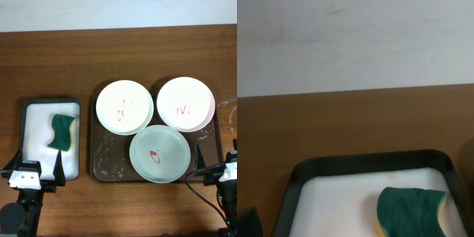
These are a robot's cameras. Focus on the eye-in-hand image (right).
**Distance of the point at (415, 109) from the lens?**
Measured from the camera, the point at (415, 109) is 52.1 cm away.

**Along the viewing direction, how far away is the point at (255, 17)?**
The distance from the camera to the point at (255, 17) is 55.8 cm.

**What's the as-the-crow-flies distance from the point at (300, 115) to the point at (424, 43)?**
Going straight from the point at (300, 115) to the point at (424, 43) covers 29.3 cm.

